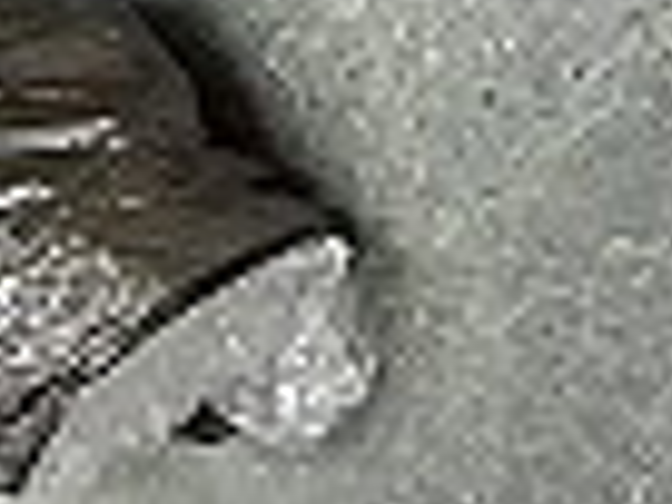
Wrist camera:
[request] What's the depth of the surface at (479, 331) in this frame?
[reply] 39.8 centimetres
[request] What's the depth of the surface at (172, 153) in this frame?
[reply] 40.1 centimetres
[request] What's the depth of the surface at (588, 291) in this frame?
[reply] 35.0 centimetres
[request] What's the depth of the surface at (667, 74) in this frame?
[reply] 30.3 centimetres
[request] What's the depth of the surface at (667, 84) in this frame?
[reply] 30.4 centimetres
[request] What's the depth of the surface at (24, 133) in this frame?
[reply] 39.0 centimetres
